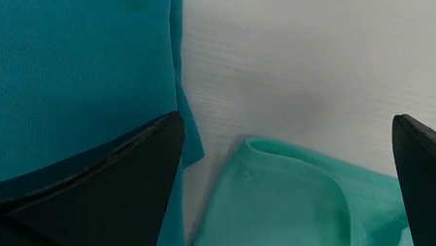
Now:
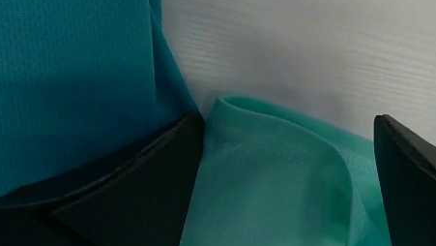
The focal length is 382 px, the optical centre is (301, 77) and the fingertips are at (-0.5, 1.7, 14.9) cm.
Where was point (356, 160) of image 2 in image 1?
[357, 186]
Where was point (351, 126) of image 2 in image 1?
[353, 159]
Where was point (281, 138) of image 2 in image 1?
[291, 173]
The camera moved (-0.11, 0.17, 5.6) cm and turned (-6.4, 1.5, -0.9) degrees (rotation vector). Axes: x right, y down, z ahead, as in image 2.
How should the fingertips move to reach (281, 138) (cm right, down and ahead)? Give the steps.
Match in image 1: (291, 173)
Lens distortion: small
With the camera's turn undone = (291, 173) rotated by (6.4, -1.5, 0.9) degrees = (280, 129)
Disparity in y = 129 - 138 = -9 px, too small to triangulate
Estimated depth ~ 16.2 cm
Right of the camera = (x - centre x) * depth / focal length = (281 - 301) * 16.2 / 382 = -0.8 cm
Down from the camera = (y - centre y) * depth / focal length = (138 - 77) * 16.2 / 382 = 2.6 cm
Offset = (right, down, depth) - fingertips = (-0.8, 2.6, 16.2) - (-0.5, 1.7, 14.9) = (-0.3, 0.9, 1.3) cm
If I closed now, would that point be between the fingertips? maybe
